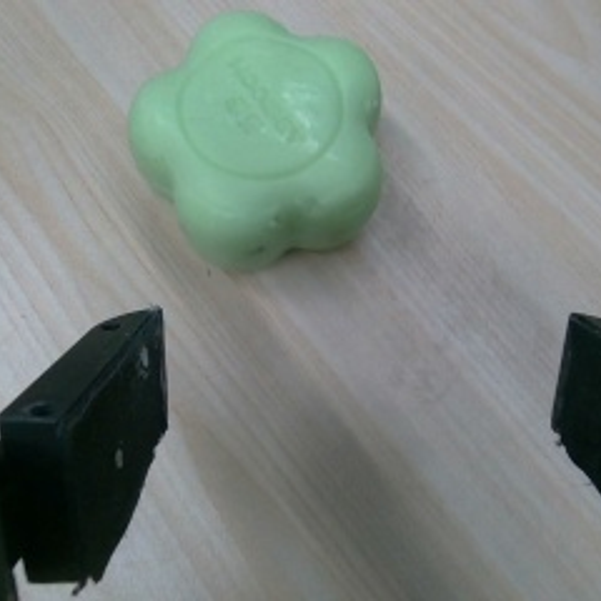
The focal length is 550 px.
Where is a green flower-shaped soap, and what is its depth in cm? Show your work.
Location: (254, 118)
Endpoints: (131, 144), (369, 137)
Apparent size = √((369 - 131)² + (144 - 137)²) = 238 px
True size ≈ 5.7 cm
Distance from the camera = focal length · true size / apparent size = 550 · 5.7 / 238 = 13.2 cm
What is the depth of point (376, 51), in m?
0.175
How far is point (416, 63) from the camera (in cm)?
17.5
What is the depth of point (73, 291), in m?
0.151
